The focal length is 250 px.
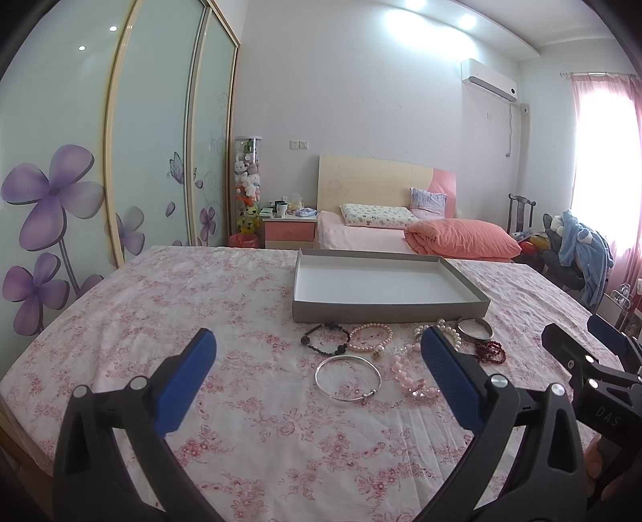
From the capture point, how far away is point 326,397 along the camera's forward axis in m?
0.220

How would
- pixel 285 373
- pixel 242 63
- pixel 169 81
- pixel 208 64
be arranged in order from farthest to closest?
pixel 242 63 > pixel 208 64 > pixel 169 81 > pixel 285 373

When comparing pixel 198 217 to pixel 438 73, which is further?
pixel 438 73

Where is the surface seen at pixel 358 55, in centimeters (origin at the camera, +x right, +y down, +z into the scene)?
(38.3, -208.1, 181.8)

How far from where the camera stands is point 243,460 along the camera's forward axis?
0.476 feet

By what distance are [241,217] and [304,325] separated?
2.056 metres

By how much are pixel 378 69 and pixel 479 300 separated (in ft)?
8.396

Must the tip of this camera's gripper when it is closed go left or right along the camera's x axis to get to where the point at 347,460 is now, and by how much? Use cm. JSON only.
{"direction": "right", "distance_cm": 2.3}

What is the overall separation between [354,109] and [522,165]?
7.660 ft

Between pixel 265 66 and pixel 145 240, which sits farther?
pixel 265 66

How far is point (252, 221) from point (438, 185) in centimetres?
191.5

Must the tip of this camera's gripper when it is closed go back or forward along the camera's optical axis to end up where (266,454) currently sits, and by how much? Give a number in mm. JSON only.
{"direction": "forward", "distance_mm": 24}

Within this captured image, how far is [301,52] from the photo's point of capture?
178.4cm

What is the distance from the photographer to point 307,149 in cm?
219.8

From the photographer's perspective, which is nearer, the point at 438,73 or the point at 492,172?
the point at 438,73

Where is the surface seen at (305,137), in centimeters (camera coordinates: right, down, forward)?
(-13.9, -119.4, 214.7)

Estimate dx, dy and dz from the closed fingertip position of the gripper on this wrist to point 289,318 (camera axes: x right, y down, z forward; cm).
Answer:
(-4.4, 4.5, 21.4)

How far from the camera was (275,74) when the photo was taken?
6.120ft

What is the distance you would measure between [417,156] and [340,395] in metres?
2.583

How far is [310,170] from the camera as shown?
7.462 feet

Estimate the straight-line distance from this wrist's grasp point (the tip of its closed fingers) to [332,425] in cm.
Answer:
12.9

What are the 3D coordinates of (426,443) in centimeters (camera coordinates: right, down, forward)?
(9.7, 16.5, 16.4)

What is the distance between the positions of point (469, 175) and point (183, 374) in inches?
120.82

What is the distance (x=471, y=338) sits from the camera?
296 millimetres

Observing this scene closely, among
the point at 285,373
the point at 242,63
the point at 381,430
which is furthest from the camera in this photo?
the point at 242,63

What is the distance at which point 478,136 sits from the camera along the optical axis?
2.170 meters

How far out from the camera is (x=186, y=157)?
1.337 metres
